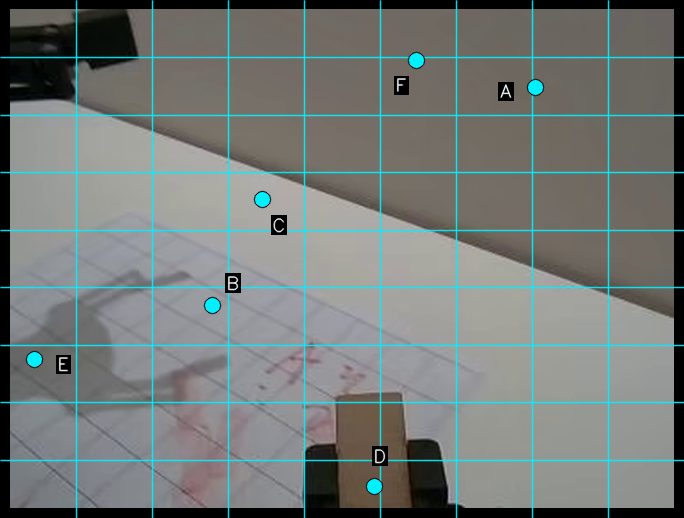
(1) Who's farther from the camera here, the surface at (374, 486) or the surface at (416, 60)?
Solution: Looks like the surface at (416, 60).
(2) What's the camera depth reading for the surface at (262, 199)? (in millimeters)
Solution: 488 mm or so.
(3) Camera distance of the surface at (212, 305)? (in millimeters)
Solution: Approximately 399 mm.
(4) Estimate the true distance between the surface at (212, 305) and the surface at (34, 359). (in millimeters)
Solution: Somewhere around 102 mm.
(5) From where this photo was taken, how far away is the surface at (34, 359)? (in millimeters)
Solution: The camera is 373 mm from the surface at (34, 359).
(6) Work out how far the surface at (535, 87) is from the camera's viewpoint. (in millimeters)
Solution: I'd estimate 360 mm.
